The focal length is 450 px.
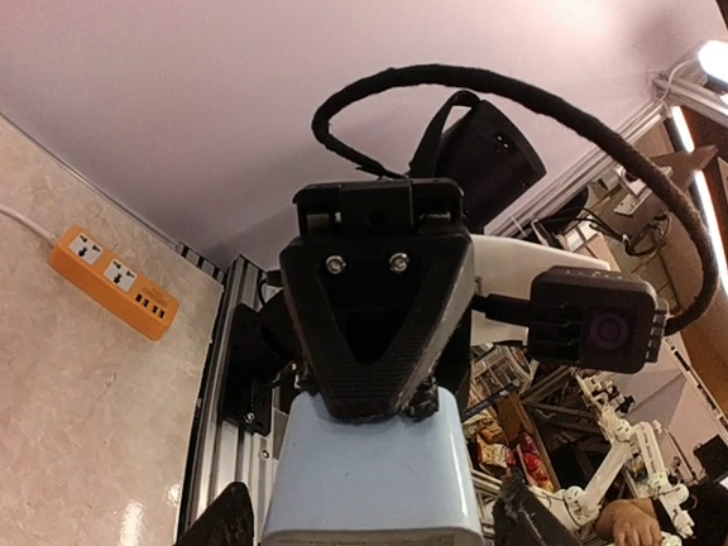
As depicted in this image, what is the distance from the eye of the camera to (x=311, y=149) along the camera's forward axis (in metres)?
0.621

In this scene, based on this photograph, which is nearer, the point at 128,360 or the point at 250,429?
the point at 128,360

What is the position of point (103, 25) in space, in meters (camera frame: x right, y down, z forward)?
(-0.352, -0.334, 0.468)

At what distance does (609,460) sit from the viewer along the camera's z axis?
825 millimetres

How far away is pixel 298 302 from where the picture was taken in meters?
0.126

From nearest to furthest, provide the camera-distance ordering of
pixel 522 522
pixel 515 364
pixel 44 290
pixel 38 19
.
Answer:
pixel 522 522 → pixel 44 290 → pixel 38 19 → pixel 515 364

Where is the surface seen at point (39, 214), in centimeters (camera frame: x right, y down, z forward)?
(-38.1, -7.0, 42.7)

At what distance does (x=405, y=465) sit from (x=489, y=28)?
0.612m

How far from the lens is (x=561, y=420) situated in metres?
3.436

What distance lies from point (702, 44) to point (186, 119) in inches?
33.52

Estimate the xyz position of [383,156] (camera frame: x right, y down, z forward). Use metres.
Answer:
(0.029, -0.171, 0.641)

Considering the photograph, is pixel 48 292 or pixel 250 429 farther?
pixel 250 429

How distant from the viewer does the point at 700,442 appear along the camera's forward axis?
8.258 ft

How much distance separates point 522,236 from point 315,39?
0.449 m

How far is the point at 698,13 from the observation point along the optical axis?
518mm

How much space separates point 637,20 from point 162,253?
2.613ft

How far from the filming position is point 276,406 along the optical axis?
54.5 centimetres

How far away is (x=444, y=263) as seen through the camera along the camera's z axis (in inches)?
5.26

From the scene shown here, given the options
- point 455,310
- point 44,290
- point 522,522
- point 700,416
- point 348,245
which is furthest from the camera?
point 700,416

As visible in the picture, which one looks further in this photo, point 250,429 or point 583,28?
point 583,28

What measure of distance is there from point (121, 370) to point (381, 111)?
18.38 inches

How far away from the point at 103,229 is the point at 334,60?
0.373 m

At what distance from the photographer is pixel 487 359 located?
877 millimetres
